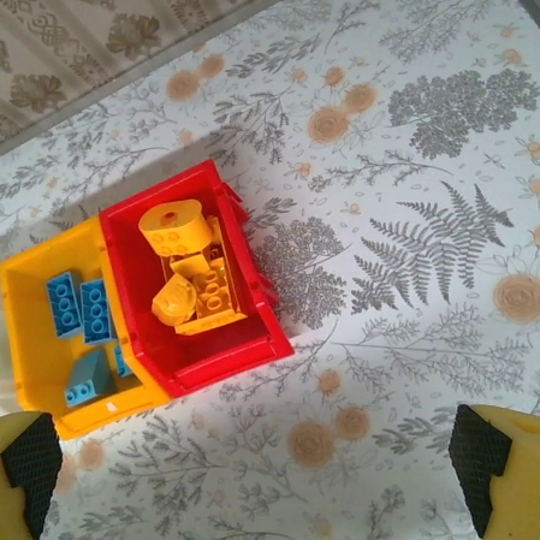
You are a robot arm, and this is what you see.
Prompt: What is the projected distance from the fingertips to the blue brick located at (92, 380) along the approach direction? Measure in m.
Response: 0.279 meters

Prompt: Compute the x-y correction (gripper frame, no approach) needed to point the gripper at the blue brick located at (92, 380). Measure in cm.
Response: left 14.6 centimeters; down 22.5 centimeters

